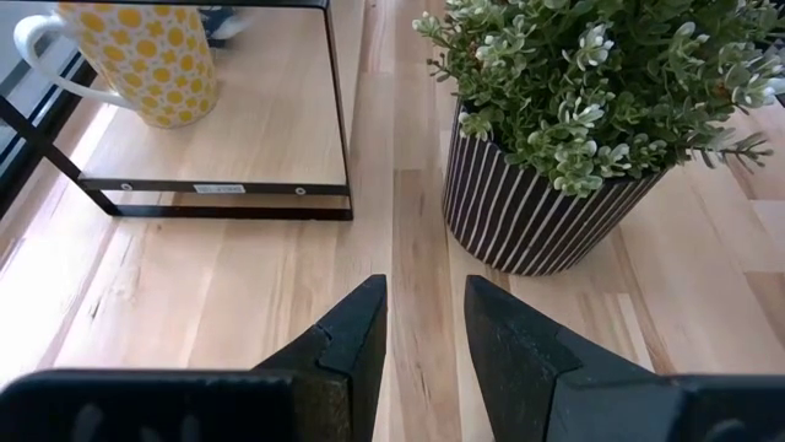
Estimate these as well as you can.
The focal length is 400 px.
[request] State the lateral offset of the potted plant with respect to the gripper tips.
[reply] Right 7.9 cm.
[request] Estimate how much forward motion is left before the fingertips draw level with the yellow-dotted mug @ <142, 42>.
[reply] 18.7 cm.
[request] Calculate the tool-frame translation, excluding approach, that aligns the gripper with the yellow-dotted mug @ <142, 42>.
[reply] Left 17.7 cm / up 8.0 cm.
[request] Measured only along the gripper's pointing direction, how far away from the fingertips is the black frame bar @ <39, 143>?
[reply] 17.0 cm.
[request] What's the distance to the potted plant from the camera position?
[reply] 16.7 cm.
